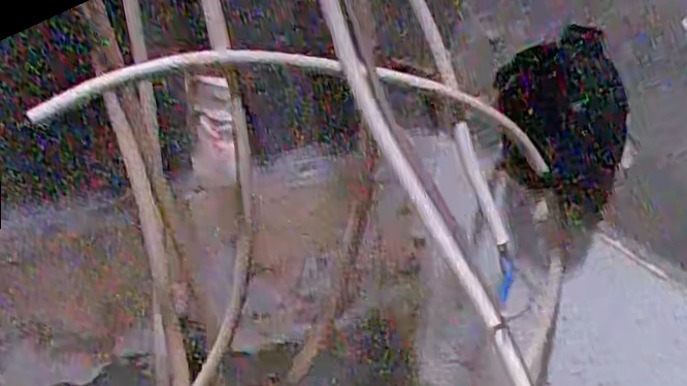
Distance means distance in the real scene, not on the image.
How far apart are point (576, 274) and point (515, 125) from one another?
0.127 metres

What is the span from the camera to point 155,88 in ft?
1.208

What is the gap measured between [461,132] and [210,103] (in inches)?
7.61

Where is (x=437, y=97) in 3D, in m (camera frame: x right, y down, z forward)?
(0.059, -0.059, 0.446)

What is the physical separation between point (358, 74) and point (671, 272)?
0.230 metres

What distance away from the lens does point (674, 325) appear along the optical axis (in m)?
0.448

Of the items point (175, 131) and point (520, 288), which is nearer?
point (175, 131)

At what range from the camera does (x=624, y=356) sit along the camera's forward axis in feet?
1.603

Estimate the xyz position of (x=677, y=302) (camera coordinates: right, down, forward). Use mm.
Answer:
(206, 68, 444)

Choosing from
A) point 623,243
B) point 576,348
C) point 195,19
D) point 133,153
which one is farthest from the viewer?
point 576,348

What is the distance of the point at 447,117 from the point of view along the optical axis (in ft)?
1.545

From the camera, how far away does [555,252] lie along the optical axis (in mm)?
528

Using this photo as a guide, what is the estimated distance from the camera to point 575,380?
52.4 centimetres

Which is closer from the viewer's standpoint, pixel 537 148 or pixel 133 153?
pixel 133 153

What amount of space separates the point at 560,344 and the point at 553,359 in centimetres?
1.5

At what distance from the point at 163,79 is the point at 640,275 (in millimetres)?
318

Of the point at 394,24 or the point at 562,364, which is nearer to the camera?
the point at 394,24

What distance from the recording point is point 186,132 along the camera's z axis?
0.385 m

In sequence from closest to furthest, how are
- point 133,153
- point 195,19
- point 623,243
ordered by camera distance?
1. point 195,19
2. point 133,153
3. point 623,243

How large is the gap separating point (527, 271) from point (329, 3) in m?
0.285

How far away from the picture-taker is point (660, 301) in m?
0.454

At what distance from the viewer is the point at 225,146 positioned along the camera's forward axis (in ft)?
1.248

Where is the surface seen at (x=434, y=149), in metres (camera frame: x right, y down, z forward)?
(0.067, -0.032, 0.524)
